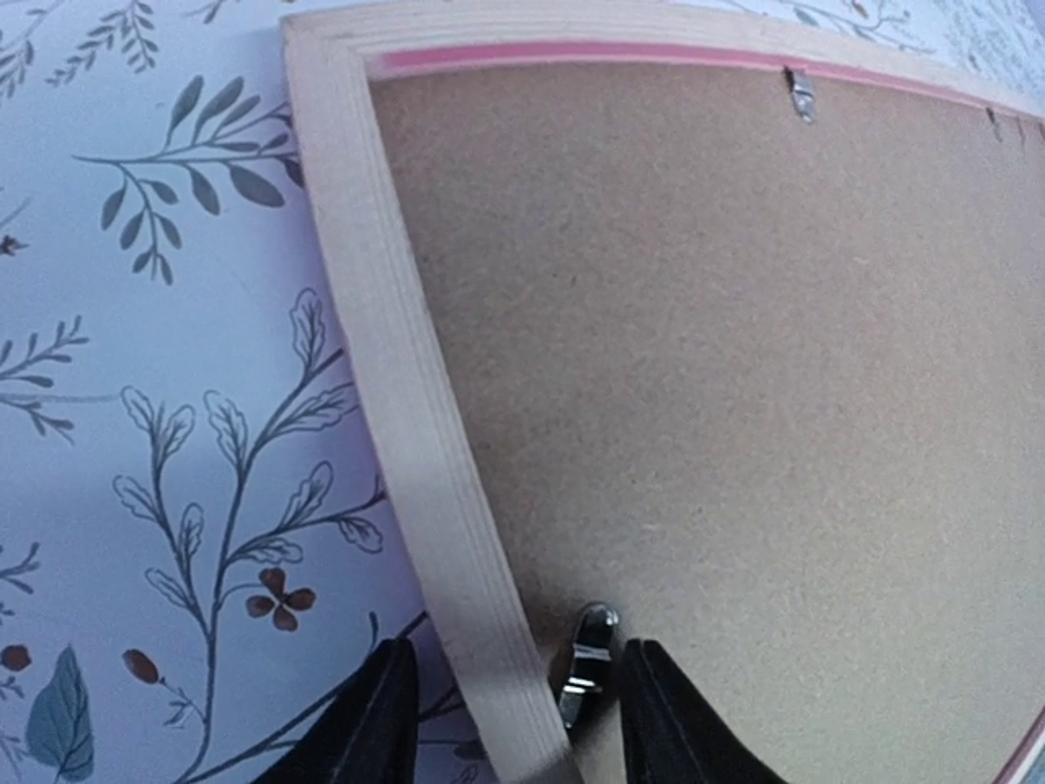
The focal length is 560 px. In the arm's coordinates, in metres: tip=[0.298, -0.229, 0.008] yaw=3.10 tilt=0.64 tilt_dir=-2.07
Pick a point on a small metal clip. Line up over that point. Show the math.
Small metal clip: pixel (804, 98)
Where the gripper would land: (519, 665)
Gap right in the image ≈ 0.084 m
Gap up in the image ≈ 0.138 m
Image right, in the arm's axes = (cos(yaw), sin(yaw)) = (cos(3.10), sin(3.10)) = (-0.999, 0.042)
Image up, in the arm's axes = (-sin(yaw), cos(yaw)) = (-0.042, -0.999)
Move = gap right * image right + gap up * image up = 0.084 * (-0.999, 0.042) + 0.138 * (-0.042, -0.999) = (-0.090, -0.134) m
New position = tip + move = (0.298, -0.229) + (-0.090, -0.134) = (0.208, -0.363) m
Length of the move = sqrt((-0.090)^2 + (-0.134)^2) = 0.161 m
Already lined up (within 0.02 m)? 0.161 >= 0.02, so no
